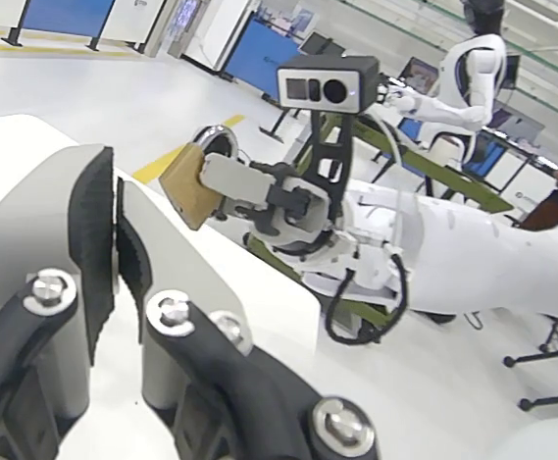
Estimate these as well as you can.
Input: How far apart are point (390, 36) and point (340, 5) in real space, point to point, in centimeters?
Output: 74.7 cm
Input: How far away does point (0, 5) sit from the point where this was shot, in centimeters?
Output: 278.0 cm
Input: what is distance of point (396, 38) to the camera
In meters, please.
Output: 6.415 m
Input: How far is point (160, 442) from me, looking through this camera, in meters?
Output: 0.387 m
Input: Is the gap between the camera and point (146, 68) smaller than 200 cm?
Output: No
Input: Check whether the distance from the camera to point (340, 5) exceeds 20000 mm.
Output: No
